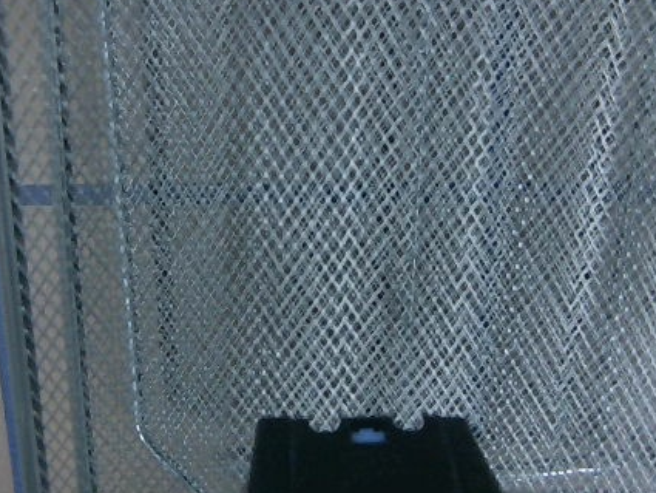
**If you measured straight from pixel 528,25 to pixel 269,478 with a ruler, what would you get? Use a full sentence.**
A straight line from pixel 528,25 to pixel 269,478 would be 23.2 centimetres long.

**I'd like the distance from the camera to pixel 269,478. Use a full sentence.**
Pixel 269,478 appears at a camera distance of 13.7 centimetres.

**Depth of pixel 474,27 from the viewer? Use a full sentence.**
In camera coordinates, pixel 474,27 has a depth of 29.7 centimetres.

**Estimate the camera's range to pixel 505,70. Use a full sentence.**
Pixel 505,70 lies at roughly 30.5 centimetres from the camera.

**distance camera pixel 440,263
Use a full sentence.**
The distance between the lens and pixel 440,263 is 33.4 centimetres.

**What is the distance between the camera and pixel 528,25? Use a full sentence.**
The distance between the lens and pixel 528,25 is 29.9 centimetres.

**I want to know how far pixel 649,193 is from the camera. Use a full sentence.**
Pixel 649,193 has a depth from the camera of 33.0 centimetres.

